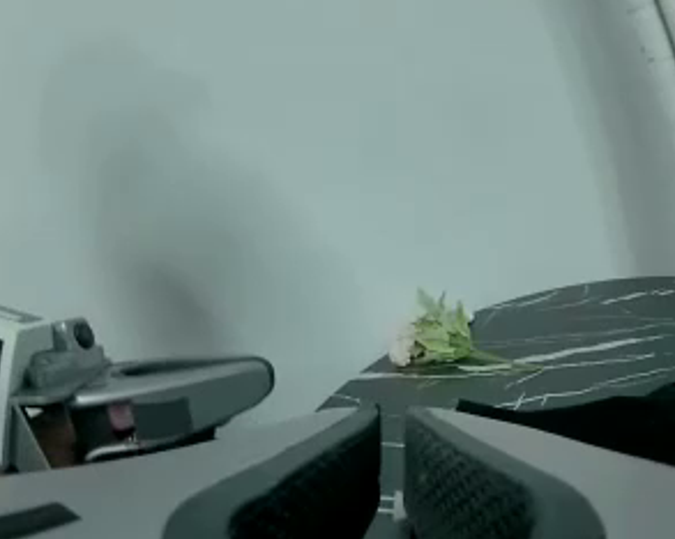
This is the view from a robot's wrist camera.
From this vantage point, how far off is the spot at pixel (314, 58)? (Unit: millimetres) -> 586
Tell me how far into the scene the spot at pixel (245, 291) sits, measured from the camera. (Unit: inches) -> 23.3
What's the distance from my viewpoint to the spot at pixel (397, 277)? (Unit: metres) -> 0.659
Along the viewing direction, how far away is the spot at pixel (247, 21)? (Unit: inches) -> 21.6
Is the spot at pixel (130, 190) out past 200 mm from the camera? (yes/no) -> yes
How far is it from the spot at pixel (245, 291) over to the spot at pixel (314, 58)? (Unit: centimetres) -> 43.9
